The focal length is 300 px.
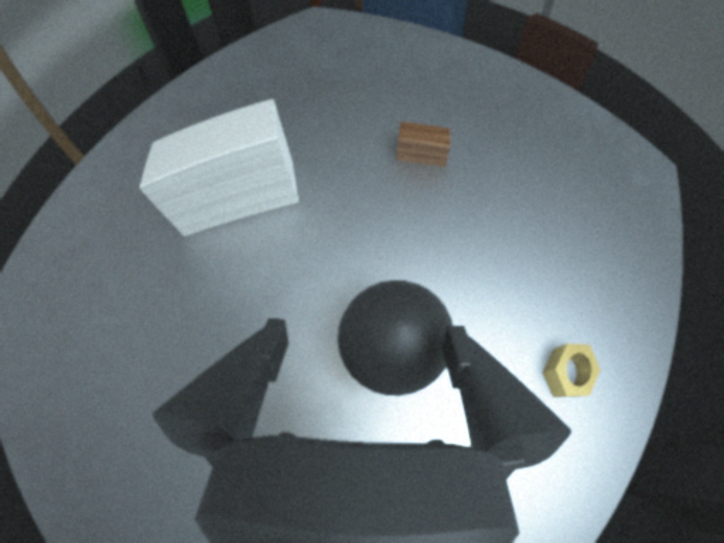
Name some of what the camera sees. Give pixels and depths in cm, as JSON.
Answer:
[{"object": "ball", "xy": [393, 337], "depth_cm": 13.9}, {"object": "nut", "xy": [581, 366], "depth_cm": 17.9}, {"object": "block", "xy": [221, 170], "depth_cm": 19.7}]

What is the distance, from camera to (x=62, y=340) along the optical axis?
0.21 m

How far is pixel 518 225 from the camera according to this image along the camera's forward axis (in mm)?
241

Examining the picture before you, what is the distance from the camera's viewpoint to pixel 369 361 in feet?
0.47

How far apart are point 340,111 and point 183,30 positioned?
1610 millimetres

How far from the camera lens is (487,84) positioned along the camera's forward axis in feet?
1.11

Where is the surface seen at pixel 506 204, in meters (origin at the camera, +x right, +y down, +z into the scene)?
(0.134, -0.062, 0.250)

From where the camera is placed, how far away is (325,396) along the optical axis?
0.19 m

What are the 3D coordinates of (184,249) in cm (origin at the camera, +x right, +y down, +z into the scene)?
(-16.4, -2.0, 24.4)

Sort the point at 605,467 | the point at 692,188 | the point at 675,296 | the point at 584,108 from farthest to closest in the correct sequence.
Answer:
the point at 692,188 > the point at 584,108 > the point at 675,296 > the point at 605,467

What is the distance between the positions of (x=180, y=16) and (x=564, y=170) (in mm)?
1828

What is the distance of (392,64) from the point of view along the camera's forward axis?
36.1cm

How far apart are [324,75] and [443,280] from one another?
32.6 cm

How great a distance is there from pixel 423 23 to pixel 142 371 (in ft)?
4.67

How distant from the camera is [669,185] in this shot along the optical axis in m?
0.27

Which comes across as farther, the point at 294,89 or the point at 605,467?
the point at 294,89

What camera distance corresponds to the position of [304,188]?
265 mm

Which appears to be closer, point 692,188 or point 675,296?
point 675,296
